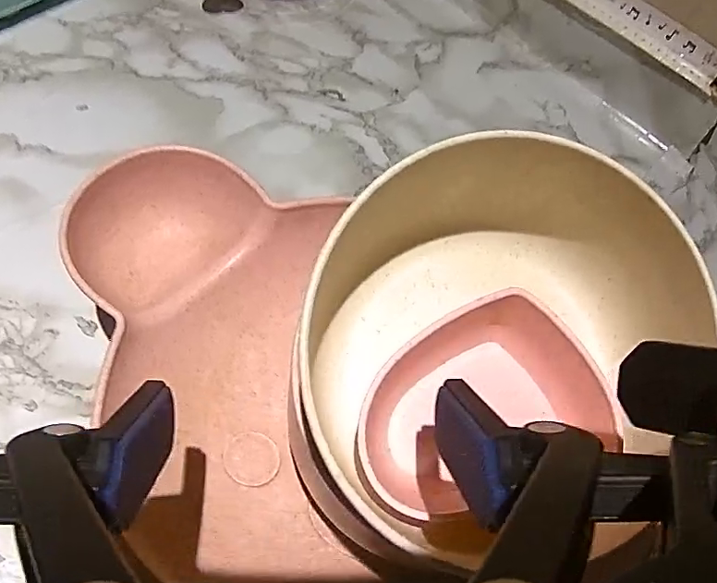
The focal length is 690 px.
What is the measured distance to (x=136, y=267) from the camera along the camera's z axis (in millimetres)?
244

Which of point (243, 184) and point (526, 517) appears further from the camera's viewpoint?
point (243, 184)

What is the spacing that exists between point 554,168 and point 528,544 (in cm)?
13.1

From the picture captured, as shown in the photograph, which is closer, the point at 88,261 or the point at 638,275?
the point at 638,275

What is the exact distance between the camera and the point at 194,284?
9.85 inches

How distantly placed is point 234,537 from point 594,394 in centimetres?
12.4

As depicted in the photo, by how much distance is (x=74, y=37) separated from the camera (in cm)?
37.5

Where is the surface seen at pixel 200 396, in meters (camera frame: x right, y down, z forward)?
(-0.055, 0.037, 0.238)

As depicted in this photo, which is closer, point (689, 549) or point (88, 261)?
point (689, 549)

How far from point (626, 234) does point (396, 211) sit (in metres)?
0.067

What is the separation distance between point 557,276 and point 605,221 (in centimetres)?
2.4

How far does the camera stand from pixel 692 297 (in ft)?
0.589

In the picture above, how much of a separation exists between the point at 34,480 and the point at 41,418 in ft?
0.621

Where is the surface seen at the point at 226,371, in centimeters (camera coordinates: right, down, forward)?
(-4.7, 2.9, 24.6)

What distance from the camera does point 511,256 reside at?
20.6cm

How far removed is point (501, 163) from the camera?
184 millimetres

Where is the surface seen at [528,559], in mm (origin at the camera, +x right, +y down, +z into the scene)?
(19, 29, 70)

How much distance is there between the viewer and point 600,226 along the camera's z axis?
0.628 feet

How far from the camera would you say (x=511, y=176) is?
0.617 ft

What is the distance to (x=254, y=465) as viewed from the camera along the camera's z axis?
23.5 centimetres

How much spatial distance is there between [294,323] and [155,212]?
67 millimetres

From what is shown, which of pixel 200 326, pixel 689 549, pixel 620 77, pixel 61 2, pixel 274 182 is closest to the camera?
pixel 689 549

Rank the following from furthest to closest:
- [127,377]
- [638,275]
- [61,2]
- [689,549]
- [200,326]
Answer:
[61,2]
[200,326]
[127,377]
[638,275]
[689,549]
